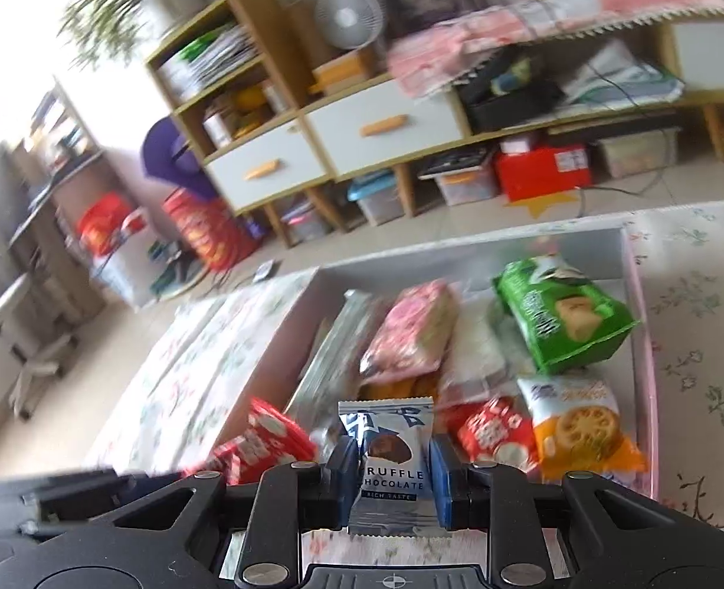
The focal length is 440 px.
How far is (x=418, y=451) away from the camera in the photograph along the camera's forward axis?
11.9 cm

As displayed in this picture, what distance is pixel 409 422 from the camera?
0.127 meters

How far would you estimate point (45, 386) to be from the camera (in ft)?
5.995

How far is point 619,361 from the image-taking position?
0.229 meters

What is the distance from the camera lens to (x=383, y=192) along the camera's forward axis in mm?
1223

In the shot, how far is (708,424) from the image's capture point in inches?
6.72

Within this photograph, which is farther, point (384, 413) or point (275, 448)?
point (275, 448)

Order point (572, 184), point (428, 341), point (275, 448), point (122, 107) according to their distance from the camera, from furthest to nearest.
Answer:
point (122, 107), point (572, 184), point (428, 341), point (275, 448)

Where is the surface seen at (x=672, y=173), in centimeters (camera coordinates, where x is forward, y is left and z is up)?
(84.6, -73.7, 31.4)

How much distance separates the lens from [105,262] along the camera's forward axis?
1645 millimetres

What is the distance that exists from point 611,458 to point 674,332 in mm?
122

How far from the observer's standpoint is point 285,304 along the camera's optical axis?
1.487ft

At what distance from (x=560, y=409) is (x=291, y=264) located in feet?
4.027

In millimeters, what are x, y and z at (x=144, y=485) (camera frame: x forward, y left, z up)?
(182, 108, -89)

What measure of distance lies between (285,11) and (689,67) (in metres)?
1.041

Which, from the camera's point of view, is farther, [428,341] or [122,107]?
[122,107]

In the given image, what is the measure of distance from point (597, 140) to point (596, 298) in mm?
878

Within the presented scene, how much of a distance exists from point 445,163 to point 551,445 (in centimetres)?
101.0

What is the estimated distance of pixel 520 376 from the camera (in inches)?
8.68

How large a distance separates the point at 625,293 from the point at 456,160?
872 millimetres

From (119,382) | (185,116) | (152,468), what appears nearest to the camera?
(152,468)

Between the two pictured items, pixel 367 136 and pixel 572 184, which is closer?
pixel 572 184

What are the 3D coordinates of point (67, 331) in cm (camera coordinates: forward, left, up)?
(226.4, 180.9, -17.2)
